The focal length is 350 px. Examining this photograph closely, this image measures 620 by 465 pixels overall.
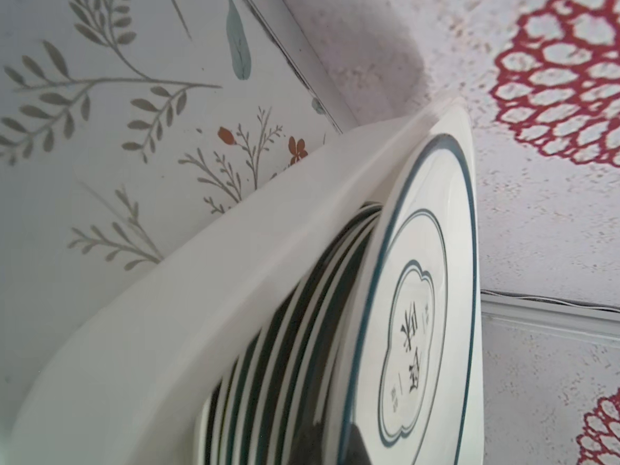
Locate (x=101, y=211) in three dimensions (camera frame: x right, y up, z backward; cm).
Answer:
(-6.5, 0.6, -11.7)

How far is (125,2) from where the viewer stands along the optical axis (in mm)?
123

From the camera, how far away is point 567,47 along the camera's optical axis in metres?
0.177

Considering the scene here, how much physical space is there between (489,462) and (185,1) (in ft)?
2.186

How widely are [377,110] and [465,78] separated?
66mm

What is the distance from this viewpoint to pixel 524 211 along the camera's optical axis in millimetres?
329

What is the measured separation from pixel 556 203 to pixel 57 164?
35.7 cm

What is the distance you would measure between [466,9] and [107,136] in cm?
17.3

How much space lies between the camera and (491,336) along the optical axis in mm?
594

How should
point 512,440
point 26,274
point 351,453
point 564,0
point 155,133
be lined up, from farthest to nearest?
point 512,440 > point 564,0 > point 155,133 > point 26,274 > point 351,453

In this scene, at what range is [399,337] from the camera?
5.65 inches

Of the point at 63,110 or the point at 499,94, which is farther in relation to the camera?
the point at 499,94

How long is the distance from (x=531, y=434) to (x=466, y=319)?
18.18 inches

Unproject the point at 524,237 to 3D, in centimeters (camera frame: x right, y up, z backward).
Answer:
(24.0, -0.5, -37.9)

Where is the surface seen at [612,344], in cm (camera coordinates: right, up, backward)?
(46.1, -15.9, -49.9)

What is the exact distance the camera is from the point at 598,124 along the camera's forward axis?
214mm

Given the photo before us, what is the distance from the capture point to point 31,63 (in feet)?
0.336

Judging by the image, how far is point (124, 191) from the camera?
0.122 m

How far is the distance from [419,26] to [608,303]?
506 millimetres

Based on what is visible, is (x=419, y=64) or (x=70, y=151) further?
(x=419, y=64)

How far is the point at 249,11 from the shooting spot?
16.9cm

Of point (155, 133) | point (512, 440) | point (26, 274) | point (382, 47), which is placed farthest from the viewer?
point (512, 440)

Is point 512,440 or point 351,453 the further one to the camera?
point 512,440
